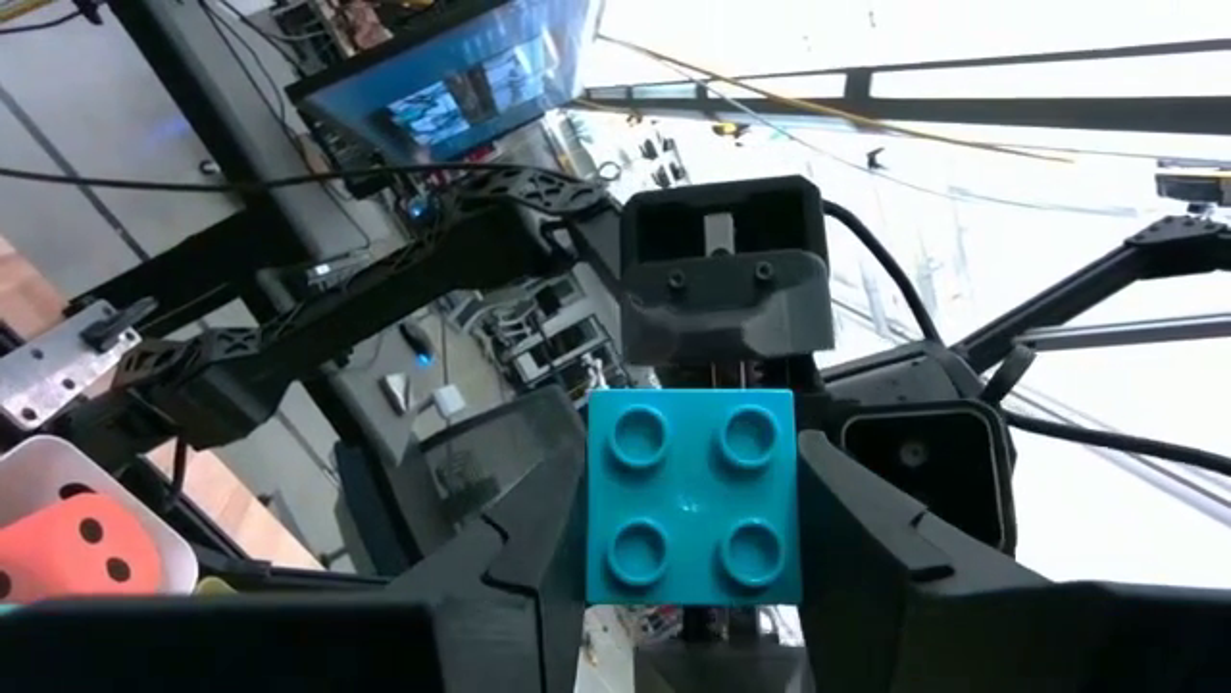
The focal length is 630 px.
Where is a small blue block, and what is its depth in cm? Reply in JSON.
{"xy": [689, 455], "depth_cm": 9.4}
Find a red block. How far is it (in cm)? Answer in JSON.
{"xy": [79, 549], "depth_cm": 35.9}
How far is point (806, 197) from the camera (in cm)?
18.7
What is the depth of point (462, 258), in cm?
48.4
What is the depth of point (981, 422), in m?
0.183
